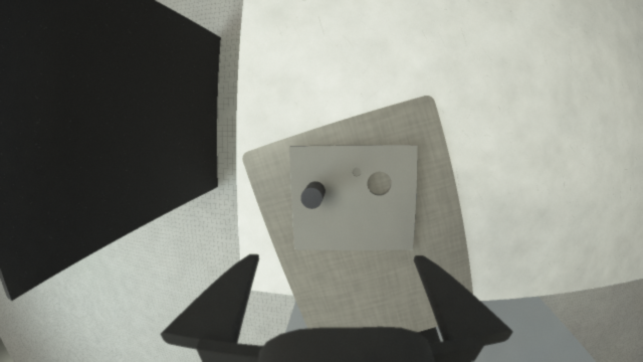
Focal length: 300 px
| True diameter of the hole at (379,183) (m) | 0.030 |
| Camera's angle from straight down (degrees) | 13 |
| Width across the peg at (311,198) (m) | 0.024 |
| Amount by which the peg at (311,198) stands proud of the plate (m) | 0.037 |
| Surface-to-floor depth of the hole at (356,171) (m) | 0.004 |
